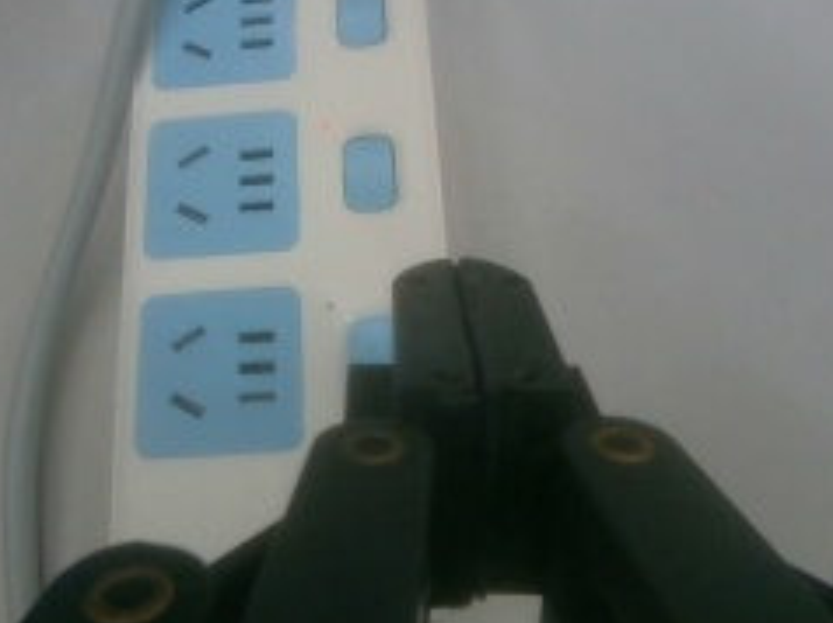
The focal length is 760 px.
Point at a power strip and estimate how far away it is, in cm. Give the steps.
Position in the image: (281, 176)
Endpoints: (126, 225), (444, 242)
Size in the image = sqrt((444 - 126)^2 + (242 - 225)^2) = 318 px
Actual size ≈ 7.0 cm
Depth = focal length * actual size / size in the image = 760 * 7.0 / 318 = 16.7 cm
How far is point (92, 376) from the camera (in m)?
0.188
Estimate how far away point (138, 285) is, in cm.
16.4
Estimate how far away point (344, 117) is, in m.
0.173
